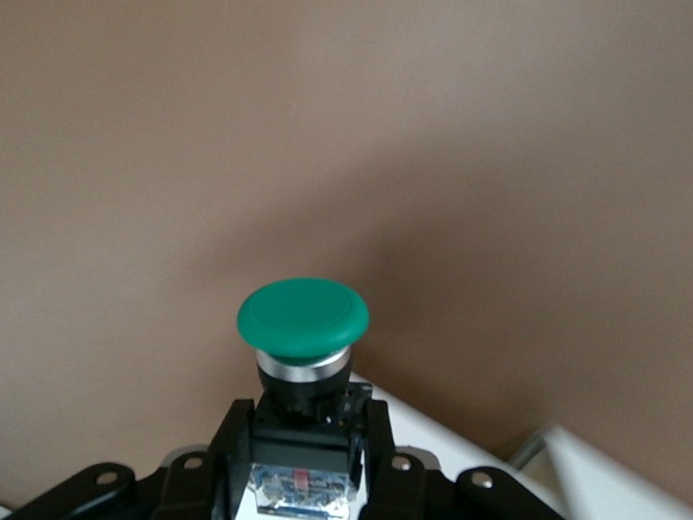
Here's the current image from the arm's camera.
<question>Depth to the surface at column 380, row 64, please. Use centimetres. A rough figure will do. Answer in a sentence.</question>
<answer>Seen from the camera, the surface at column 380, row 64 lies at a depth of 33 cm.</answer>
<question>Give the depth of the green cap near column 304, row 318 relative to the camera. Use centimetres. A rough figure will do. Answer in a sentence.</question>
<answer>In camera coordinates, the green cap near column 304, row 318 has a depth of 13 cm.</answer>
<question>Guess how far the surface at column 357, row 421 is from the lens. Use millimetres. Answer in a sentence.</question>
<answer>The estimated depth of the surface at column 357, row 421 from the camera is 142 mm.</answer>
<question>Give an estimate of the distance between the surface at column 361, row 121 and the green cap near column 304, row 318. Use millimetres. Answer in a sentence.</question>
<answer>The distance separating the surface at column 361, row 121 and the green cap near column 304, row 318 is roughly 245 mm.</answer>
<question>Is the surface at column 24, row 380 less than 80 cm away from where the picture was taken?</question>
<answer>Yep</answer>
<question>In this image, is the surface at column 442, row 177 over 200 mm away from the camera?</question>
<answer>Yep</answer>
